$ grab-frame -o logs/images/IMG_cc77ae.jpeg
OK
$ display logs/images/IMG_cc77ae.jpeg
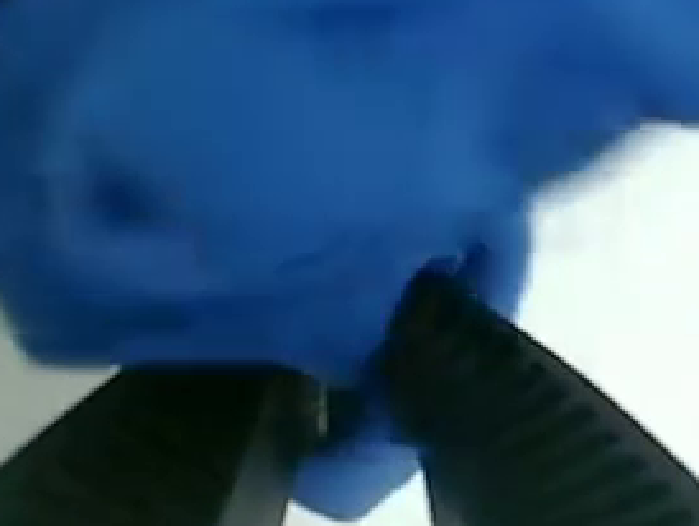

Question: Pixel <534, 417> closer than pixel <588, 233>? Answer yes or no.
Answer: yes

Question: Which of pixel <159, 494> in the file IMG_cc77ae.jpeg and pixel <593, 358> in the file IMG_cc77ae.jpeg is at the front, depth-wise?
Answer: pixel <159, 494> in the file IMG_cc77ae.jpeg

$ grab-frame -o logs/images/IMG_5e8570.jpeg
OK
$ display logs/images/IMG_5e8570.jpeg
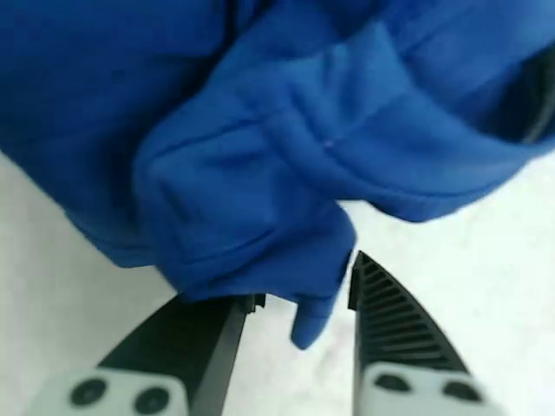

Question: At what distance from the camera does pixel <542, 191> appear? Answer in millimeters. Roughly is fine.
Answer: 129 millimetres

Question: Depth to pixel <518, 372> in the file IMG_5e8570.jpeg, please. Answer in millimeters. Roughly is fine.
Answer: 152 millimetres

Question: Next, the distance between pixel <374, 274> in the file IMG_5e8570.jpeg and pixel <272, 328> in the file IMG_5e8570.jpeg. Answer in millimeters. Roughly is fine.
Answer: 53 millimetres

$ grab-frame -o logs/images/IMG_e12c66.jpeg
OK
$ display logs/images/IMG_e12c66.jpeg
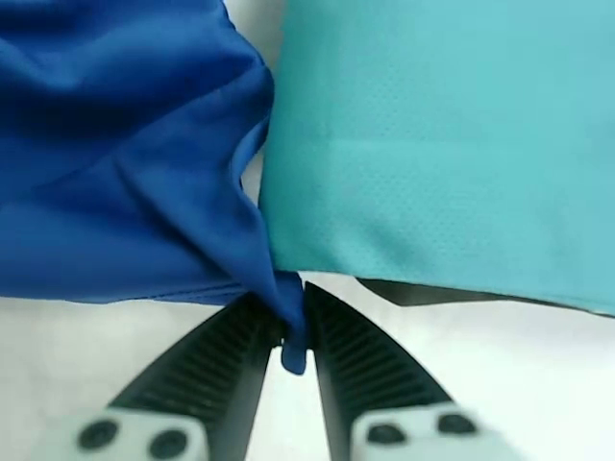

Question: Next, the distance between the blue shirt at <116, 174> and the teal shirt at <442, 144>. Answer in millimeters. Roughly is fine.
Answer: 109 millimetres

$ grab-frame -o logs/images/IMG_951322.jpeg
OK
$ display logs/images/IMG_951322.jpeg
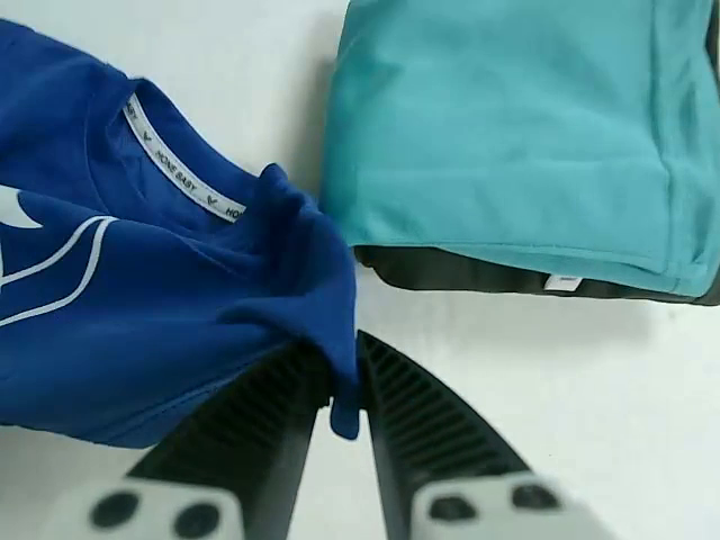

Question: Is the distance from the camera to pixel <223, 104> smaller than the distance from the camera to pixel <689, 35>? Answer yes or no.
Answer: no

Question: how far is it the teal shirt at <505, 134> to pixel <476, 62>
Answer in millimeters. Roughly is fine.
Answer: 36 millimetres

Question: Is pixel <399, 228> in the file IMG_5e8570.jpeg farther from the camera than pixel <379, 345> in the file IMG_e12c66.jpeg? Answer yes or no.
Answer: yes

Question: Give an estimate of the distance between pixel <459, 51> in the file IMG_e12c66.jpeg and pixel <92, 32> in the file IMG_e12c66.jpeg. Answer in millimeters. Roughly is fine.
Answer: 116 millimetres

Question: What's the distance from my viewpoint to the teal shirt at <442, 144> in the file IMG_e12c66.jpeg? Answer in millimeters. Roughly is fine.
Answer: 90 millimetres

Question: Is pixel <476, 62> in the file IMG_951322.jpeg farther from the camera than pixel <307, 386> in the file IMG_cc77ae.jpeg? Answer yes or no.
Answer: yes

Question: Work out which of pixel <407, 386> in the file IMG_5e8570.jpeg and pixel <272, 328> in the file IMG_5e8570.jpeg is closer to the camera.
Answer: pixel <407, 386> in the file IMG_5e8570.jpeg

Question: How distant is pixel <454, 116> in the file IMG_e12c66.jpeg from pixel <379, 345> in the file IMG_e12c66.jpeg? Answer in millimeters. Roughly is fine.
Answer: 55 millimetres

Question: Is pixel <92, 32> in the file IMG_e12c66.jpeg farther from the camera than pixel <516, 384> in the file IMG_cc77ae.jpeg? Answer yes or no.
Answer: yes

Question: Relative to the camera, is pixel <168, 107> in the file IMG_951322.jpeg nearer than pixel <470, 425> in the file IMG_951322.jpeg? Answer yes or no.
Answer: no

